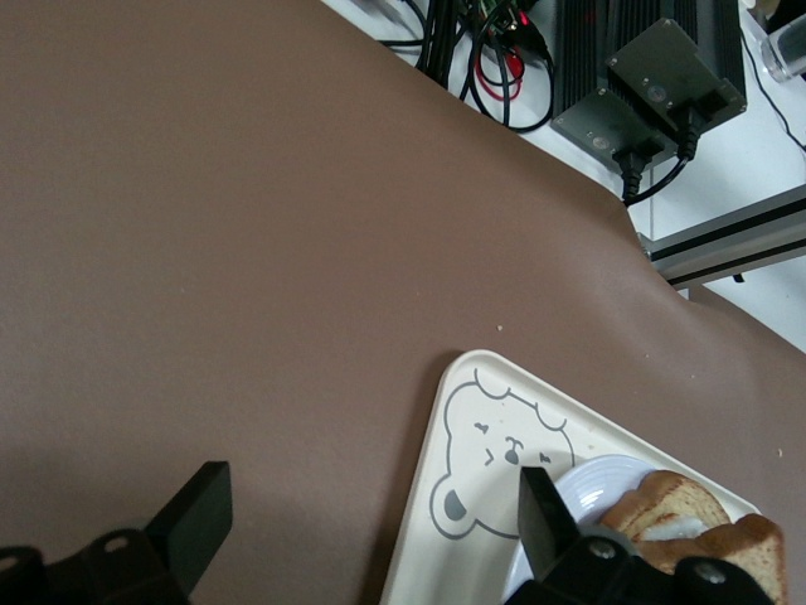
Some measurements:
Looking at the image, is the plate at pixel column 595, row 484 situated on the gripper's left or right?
right
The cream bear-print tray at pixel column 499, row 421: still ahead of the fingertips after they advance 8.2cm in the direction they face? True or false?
True.
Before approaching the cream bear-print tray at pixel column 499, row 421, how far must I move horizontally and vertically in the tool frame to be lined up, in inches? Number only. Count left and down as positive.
(-3, 1)
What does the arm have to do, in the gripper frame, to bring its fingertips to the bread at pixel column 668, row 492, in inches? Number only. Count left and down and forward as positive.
(-7, 3, 6)
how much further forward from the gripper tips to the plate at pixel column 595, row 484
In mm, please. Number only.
140
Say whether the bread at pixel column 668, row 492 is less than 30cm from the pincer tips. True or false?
True.
